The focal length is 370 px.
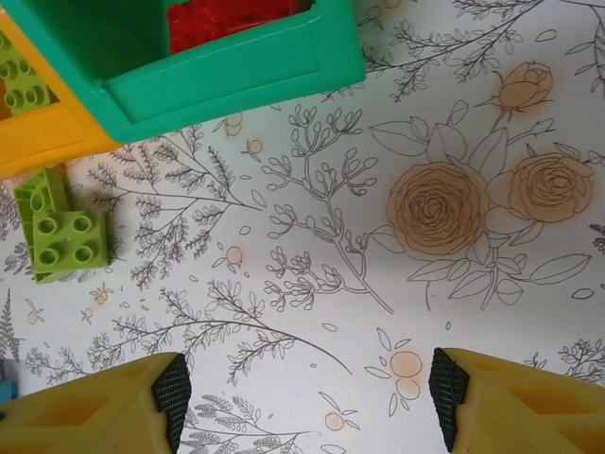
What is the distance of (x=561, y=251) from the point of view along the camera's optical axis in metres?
0.134

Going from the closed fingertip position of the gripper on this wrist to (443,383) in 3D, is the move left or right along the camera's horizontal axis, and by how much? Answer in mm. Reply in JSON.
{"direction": "right", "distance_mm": 32}

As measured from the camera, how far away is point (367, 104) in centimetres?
16.3

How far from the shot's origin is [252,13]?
0.153 m

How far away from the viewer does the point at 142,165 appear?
209mm

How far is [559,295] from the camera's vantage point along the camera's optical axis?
0.438ft

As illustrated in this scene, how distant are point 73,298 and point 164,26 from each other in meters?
0.170

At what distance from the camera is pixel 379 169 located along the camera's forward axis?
0.523 feet

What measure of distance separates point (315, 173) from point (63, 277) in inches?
6.96

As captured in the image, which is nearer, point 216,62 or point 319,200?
point 216,62

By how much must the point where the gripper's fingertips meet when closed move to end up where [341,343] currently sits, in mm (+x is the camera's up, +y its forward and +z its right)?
(-16, 70, 15)

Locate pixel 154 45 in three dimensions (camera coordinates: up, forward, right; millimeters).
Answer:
(95, 192, -79)

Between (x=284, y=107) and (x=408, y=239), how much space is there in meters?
0.086

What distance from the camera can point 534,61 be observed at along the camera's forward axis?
0.139 m

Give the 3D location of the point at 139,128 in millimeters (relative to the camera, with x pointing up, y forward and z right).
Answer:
(44, 165, -75)

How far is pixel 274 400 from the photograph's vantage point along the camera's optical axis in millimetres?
174

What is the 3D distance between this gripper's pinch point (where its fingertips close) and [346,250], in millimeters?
77

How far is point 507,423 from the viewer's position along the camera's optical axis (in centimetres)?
6.1

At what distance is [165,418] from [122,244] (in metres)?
0.156

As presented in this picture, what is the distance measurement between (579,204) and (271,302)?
0.430ft

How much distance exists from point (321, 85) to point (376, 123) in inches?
1.33

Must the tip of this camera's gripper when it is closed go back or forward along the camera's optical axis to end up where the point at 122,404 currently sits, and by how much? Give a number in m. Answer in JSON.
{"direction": "back", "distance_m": 0.028}

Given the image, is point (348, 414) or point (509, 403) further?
point (348, 414)

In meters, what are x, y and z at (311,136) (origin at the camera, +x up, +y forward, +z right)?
(0.042, 0.172, 0.003)

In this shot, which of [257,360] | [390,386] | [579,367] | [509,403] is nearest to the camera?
[509,403]

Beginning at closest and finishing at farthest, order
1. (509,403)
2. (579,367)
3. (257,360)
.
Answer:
(509,403) < (579,367) < (257,360)
